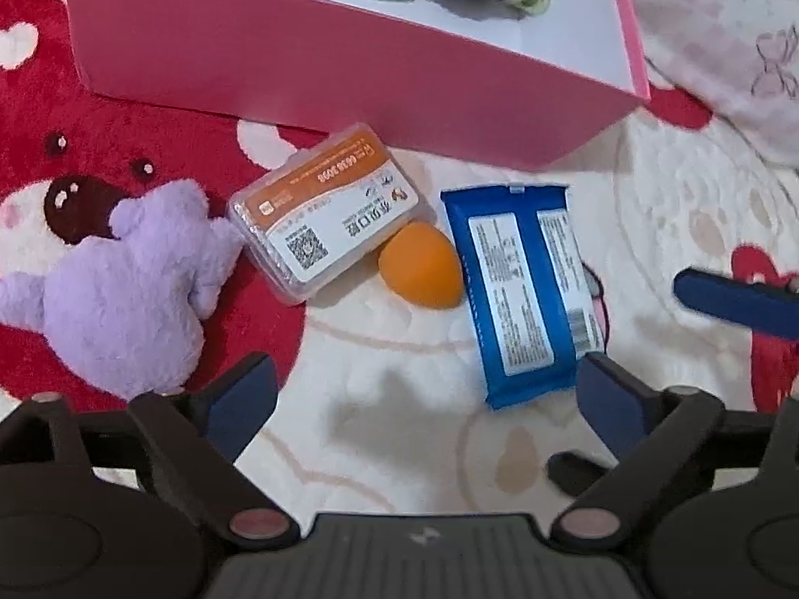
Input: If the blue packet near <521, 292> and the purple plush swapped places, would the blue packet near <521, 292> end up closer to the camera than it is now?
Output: Yes.
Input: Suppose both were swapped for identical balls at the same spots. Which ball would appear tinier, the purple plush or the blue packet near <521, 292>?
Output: The blue packet.
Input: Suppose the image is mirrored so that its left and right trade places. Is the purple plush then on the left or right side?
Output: Right.
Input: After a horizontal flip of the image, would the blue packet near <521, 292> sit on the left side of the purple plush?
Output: Yes.
